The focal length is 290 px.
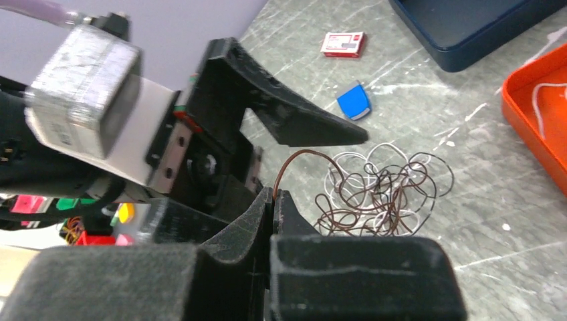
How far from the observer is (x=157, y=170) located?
15.3cm

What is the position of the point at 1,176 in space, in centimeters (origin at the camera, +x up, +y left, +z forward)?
(-0.9, 15.1, 15.1)

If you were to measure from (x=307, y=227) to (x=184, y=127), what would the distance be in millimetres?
110

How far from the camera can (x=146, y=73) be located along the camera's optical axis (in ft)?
2.131

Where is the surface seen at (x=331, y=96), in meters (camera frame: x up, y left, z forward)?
(0.106, -0.073, 0.492)

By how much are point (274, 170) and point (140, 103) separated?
0.369 meters

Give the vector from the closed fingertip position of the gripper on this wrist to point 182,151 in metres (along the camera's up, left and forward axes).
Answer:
(0.023, 0.056, 0.018)

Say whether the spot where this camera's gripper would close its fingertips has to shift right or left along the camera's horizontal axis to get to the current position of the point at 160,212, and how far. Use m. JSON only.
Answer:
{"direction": "left", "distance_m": 0.052}

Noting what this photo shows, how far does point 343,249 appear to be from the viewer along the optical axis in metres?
0.033

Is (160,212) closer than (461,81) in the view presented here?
Yes

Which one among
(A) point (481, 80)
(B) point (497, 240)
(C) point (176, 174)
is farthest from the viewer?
(A) point (481, 80)

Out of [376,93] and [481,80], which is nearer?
[481,80]

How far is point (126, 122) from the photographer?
14.7cm

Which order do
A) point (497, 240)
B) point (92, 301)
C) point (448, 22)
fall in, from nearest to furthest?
point (92, 301) < point (497, 240) < point (448, 22)

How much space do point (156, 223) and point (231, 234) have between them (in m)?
0.059

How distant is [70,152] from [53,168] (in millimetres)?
52

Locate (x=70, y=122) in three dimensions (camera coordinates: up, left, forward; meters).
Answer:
(0.014, 0.082, 0.108)

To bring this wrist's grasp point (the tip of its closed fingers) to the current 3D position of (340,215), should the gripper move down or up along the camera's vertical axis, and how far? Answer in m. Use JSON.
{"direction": "down", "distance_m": 0.065}

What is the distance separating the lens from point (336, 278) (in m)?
0.031

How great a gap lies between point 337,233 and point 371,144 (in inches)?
5.57

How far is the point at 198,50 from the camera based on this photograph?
0.673 meters

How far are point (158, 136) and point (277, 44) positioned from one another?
502mm

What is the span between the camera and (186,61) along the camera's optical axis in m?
0.678

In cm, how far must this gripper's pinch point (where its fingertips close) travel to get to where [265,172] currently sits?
38.9

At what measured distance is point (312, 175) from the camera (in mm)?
478

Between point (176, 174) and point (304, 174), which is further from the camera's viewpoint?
point (304, 174)

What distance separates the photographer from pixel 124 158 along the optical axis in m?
0.144
